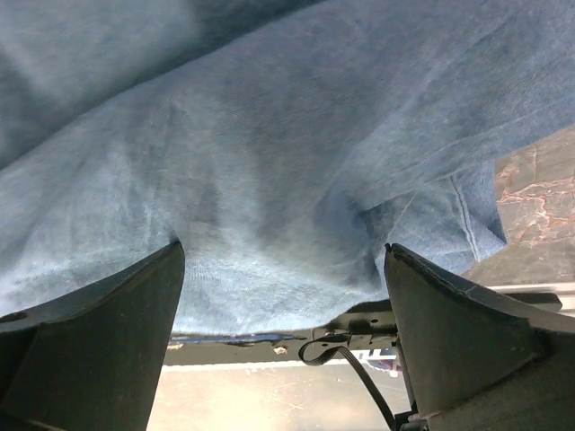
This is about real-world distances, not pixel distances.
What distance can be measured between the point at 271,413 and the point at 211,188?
0.445 m

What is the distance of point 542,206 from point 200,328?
0.699 feet

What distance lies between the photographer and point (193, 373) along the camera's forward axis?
14.88 inches

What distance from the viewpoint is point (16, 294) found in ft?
0.492

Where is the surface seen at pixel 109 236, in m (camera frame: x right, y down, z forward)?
(-0.069, 0.008, 0.135)

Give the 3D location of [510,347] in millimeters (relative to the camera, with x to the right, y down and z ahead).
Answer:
(43, 25, 67)

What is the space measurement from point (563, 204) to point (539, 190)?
0.023 metres

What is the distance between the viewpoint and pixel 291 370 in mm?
376

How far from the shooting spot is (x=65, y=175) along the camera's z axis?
0.125 metres

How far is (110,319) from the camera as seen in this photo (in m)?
0.087

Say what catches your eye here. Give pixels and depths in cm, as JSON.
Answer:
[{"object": "cloth", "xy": [269, 180], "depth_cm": 12.2}]

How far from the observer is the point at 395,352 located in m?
0.317

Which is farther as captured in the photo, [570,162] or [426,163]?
[570,162]

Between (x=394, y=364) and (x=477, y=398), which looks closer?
(x=477, y=398)

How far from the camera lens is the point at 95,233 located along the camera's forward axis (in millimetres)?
133

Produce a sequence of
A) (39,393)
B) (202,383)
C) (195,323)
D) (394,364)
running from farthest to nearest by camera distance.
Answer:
(202,383) > (394,364) > (195,323) > (39,393)

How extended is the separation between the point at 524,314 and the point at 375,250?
3.28 inches

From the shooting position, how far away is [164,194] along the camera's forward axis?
0.126 meters
